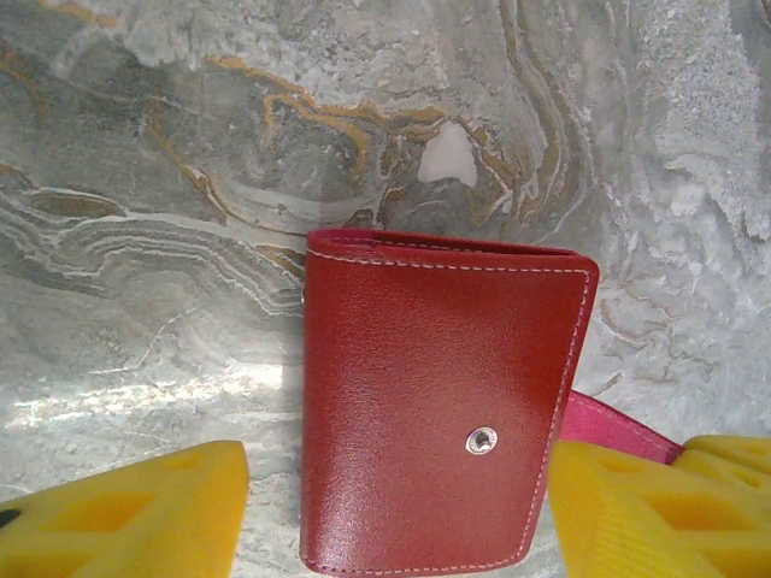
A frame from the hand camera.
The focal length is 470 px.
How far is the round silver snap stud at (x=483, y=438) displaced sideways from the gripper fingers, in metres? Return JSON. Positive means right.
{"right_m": 0.024}

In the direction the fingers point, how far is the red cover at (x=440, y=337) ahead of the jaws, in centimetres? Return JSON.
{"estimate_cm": 3.1}

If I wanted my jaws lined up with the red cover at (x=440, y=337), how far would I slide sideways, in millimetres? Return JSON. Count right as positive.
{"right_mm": 10}

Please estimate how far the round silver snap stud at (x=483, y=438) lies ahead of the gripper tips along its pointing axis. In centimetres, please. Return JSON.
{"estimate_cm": 3.2}

